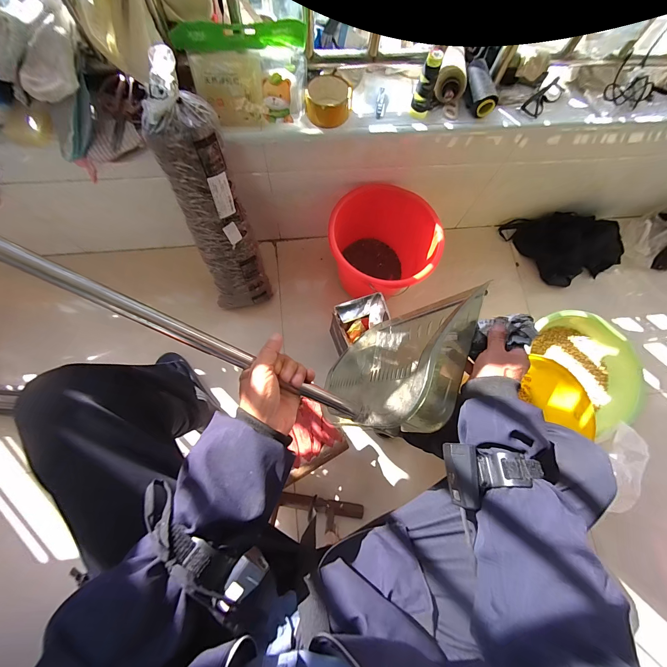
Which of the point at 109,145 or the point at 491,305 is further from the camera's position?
the point at 491,305

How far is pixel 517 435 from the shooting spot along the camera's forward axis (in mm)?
347

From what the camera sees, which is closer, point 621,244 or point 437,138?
point 437,138

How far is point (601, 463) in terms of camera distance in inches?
15.44

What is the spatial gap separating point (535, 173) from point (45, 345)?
4.980ft

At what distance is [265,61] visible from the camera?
55.1cm

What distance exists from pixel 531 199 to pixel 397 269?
1.518ft

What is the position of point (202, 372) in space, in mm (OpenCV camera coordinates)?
(-376, 111, 855)

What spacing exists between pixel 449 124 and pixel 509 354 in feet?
1.766

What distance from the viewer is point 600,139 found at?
3.806 feet

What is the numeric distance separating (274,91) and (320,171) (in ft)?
0.623

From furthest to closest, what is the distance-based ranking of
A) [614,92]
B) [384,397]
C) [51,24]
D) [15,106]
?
[614,92], [15,106], [51,24], [384,397]

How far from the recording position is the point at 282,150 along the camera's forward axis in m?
0.654

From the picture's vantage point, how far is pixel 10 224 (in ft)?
2.379

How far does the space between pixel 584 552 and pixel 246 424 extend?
0.359 m

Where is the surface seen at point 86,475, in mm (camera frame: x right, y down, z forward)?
(-328, 189, 397)

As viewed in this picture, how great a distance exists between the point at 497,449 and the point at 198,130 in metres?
0.651

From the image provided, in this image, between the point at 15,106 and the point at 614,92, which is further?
the point at 614,92

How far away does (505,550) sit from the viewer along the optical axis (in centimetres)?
30.8

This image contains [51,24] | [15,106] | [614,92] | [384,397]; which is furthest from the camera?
[614,92]

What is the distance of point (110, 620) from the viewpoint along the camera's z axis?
0.251 metres

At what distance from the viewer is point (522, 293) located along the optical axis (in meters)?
0.971

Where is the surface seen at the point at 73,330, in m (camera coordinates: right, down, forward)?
(-0.824, -0.009, 0.947)
